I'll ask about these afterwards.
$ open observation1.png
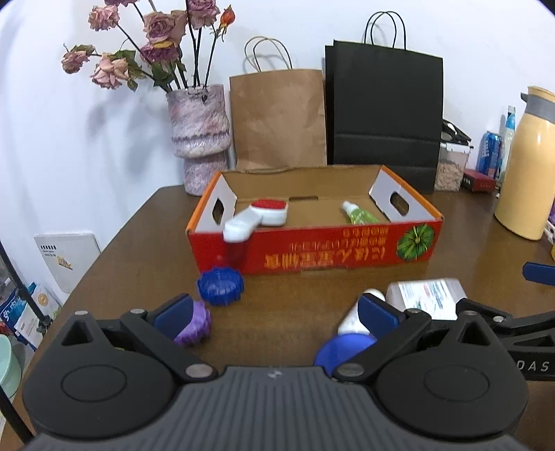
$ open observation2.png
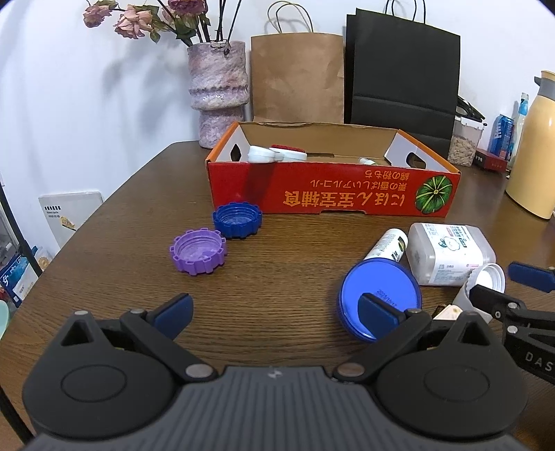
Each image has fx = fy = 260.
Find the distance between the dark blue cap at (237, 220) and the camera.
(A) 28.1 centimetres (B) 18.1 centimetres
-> A
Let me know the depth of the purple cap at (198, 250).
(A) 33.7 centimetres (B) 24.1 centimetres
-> B
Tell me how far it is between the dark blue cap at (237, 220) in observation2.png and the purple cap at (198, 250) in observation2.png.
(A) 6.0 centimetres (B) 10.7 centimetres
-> A
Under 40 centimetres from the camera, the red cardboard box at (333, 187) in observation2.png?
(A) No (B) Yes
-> B
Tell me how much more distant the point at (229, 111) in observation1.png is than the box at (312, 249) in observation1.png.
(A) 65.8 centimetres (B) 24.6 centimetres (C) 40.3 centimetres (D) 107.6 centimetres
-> B
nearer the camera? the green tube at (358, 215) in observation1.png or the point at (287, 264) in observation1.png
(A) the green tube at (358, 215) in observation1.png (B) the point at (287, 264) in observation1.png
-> B
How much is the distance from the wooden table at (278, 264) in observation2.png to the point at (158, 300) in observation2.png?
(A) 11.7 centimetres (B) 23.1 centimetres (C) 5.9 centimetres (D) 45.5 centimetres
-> A
